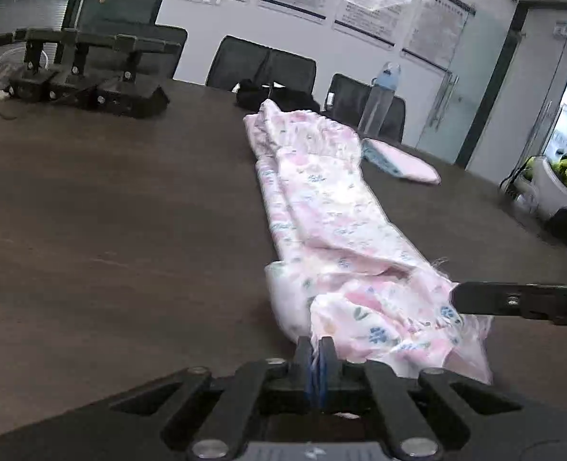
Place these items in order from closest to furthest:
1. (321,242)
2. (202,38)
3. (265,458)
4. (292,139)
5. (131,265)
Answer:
(265,458), (131,265), (321,242), (292,139), (202,38)

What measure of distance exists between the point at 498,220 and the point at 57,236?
782 mm

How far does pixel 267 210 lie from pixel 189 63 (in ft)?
9.655

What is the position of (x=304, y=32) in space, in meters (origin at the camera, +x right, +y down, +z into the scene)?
(0.145, -1.724, 2.760)

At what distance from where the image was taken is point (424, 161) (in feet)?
3.562

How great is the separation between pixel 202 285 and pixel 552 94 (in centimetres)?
382.4

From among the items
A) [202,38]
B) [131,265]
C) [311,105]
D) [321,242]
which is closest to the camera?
[131,265]

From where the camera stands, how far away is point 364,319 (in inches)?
6.47

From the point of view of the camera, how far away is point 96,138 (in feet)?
1.280

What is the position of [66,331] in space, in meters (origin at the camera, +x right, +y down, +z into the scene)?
(-0.108, 0.047, 0.147)

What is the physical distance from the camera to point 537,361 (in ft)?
0.783

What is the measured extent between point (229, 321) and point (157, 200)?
0.489ft

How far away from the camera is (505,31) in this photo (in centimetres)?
280.8

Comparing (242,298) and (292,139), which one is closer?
(242,298)

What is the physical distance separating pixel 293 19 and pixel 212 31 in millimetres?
688

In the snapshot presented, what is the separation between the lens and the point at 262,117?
0.448 meters

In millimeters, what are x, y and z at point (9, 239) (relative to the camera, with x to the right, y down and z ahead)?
(-185, 1, 187)

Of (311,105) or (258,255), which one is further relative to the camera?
(311,105)

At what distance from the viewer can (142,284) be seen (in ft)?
0.645

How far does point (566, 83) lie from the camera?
237.5 centimetres

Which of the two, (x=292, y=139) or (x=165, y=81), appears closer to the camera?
(x=292, y=139)

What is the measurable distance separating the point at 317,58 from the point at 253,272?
307.2cm

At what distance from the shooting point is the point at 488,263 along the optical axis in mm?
416
